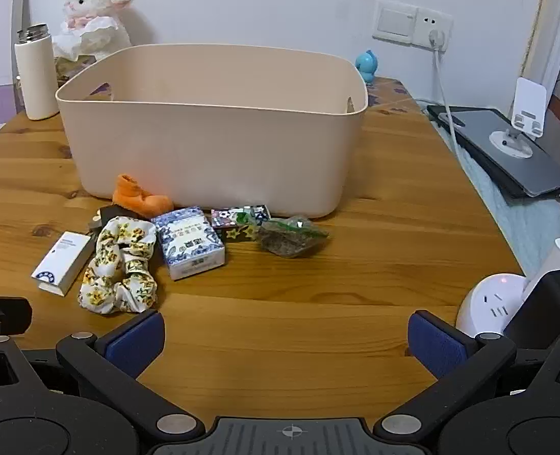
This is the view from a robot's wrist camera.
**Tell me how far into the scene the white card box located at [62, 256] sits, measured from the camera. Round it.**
Roughly 29 cm.

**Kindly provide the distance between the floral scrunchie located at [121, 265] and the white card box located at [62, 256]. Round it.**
Roughly 7 cm.

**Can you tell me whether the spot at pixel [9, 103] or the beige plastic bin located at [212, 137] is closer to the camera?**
The beige plastic bin located at [212, 137].

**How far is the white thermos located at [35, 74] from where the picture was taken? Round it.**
Roughly 47 cm.

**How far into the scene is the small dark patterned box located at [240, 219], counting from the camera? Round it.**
Roughly 33 cm.

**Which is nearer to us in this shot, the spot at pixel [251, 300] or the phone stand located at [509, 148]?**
The spot at pixel [251, 300].

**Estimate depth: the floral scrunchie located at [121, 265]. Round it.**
Roughly 27 cm.

